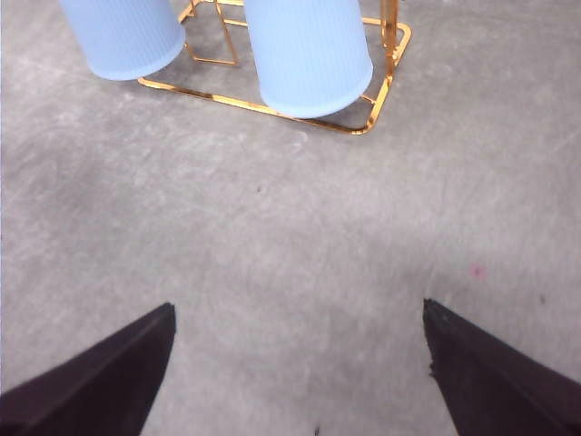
I'd like the distance from the camera to the spot at column 275, row 152. Use cm.
Roughly 32.1 centimeters from the viewpoint.

The spot at column 170, row 177 is how far from the camera (cm)?
Approximately 32.4 centimeters.

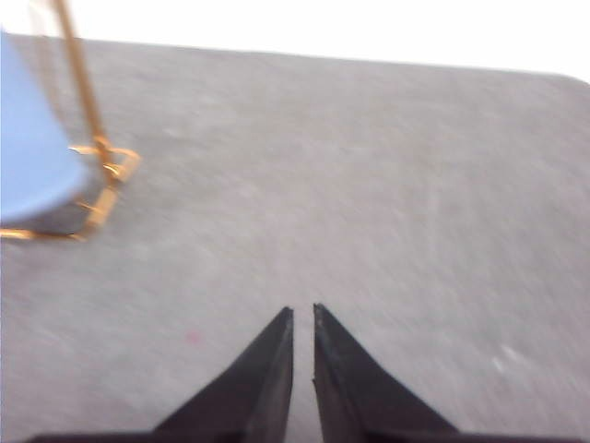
I'd like the distance from the camera to the spot at column 197, row 113. Use cm.
Roughly 48.2 centimeters from the viewpoint.

The spot at column 233, row 423 is how far from the camera (cm)?
Approximately 6.9 centimeters.

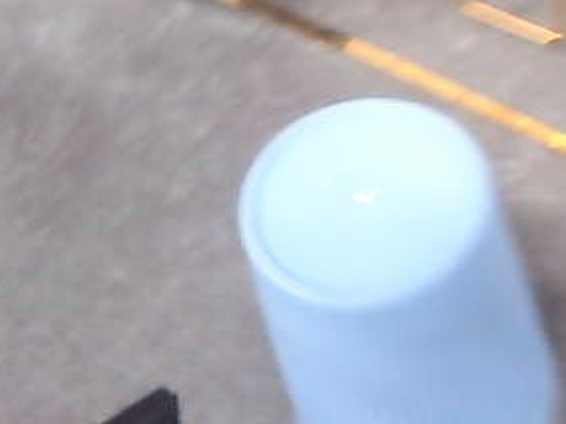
I'd like the distance from the camera to the spot at column 305, row 225. Use cm.
Roughly 19.7 centimeters from the viewpoint.

The spot at column 483, row 94 is how far from the camera (cm)?
Approximately 34.2 centimeters.

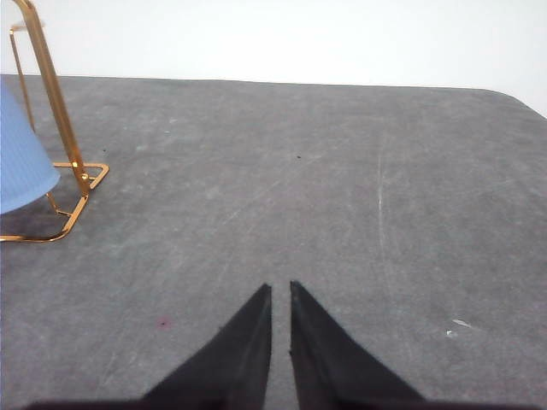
I'd like the distance from the camera to the spot at column 430, row 157. Use cm.
Roughly 45.9 centimeters from the viewpoint.

The spot at column 370, row 12 is how far from the camera (cm)?
Approximately 61.2 centimeters.

